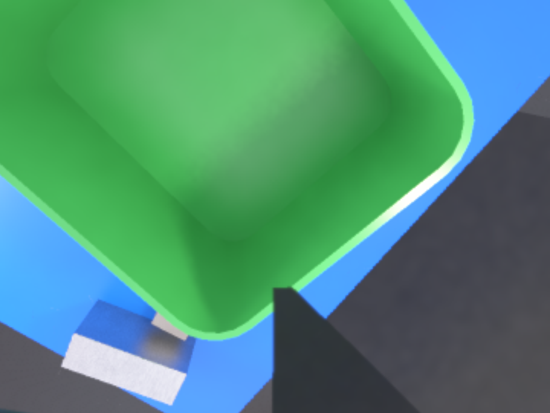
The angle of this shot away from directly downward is 19 degrees.
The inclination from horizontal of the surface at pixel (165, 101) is 0 degrees.
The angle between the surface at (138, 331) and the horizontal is 90 degrees.
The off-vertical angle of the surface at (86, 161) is 0 degrees.
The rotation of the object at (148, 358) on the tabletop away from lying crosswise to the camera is 25 degrees.
